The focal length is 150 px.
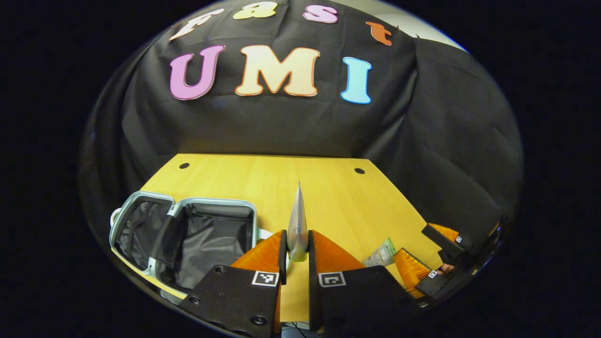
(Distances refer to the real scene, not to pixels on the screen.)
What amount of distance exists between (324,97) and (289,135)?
0.821 feet

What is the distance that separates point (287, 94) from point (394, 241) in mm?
703

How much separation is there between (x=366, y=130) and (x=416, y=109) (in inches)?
13.77

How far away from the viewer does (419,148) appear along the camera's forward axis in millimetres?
609

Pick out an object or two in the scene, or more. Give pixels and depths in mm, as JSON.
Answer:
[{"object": "silvery tube", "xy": [298, 220], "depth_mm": 100}, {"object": "small pale blue suitcase", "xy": [185, 234], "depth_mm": 270}, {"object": "yellow wooden table", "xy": [281, 180], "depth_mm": 527}]

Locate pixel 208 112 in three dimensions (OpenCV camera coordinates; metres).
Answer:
(-0.406, -0.303, 0.527)

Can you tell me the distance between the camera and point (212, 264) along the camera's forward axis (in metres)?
0.228

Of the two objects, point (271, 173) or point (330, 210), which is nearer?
point (330, 210)

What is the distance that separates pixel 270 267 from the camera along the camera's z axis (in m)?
0.072

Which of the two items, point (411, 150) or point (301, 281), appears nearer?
point (301, 281)

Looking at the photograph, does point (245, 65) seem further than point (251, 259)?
Yes

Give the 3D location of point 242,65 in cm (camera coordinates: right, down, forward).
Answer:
(-23.6, -49.0, 42.7)

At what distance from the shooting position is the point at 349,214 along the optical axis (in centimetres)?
40.7

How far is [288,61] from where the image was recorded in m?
0.446

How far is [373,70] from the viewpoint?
0.491 metres

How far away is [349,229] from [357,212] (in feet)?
0.255

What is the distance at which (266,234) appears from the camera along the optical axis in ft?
0.988

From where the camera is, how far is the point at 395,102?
58.1 cm
